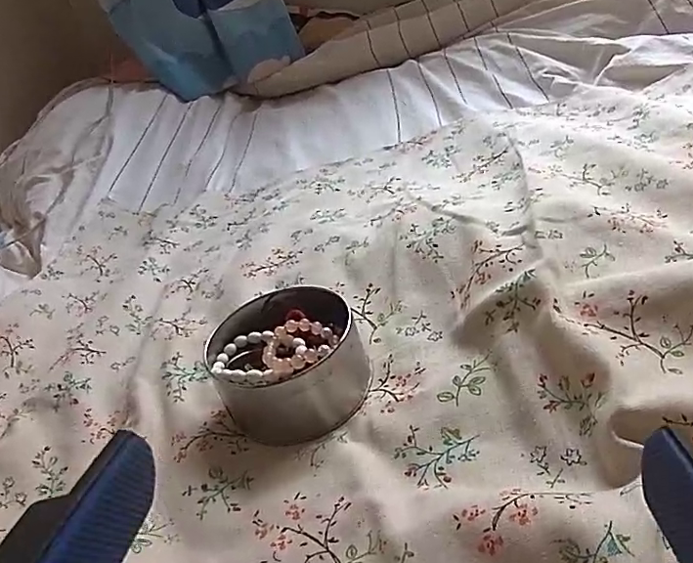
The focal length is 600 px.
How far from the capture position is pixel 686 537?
0.279ft

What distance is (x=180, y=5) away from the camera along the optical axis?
1.00 meters

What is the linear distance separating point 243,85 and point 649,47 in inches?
28.32

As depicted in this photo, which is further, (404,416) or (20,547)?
(404,416)

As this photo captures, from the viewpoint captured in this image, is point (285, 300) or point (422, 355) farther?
point (285, 300)

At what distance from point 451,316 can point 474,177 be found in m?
0.20

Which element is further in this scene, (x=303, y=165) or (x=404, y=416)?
(x=303, y=165)

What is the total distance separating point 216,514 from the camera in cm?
31.7

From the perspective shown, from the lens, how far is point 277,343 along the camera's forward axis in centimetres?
38.7

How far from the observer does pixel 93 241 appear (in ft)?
2.46

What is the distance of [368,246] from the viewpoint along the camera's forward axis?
0.49m

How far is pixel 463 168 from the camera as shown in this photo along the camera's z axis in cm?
58.3

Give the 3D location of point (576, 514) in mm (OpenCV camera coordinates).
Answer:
(86, 90, 206)

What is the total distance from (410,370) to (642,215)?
0.19 metres

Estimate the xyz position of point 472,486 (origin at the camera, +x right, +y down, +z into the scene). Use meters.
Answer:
(0.059, 0.099, 0.274)

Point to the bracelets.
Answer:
(279,345)

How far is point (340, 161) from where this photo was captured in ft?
2.40

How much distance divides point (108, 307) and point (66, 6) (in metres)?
1.08
